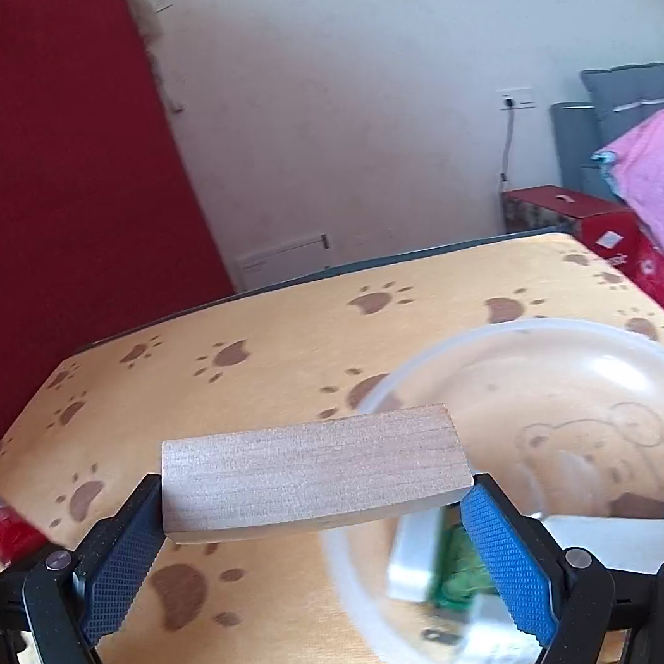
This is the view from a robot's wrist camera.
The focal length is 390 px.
Q: I'm curious how wide the wooden block at pixel x=389, y=464 is.
A) 0.02 meters B) 0.01 meters C) 0.05 meters D) 0.03 meters
A: D
Q: I need the actual distance from the red carton at pixel x=604, y=227 to the wooden block at pixel x=389, y=464, not the on-screen one.
A) 6.87 meters B) 3.93 meters C) 2.25 meters D) 1.29 meters
A: D
Q: Of the red carton at pixel x=604, y=227 and the wooden block at pixel x=389, y=464, which one is farther from the camera?
A) the wooden block B) the red carton
A: B
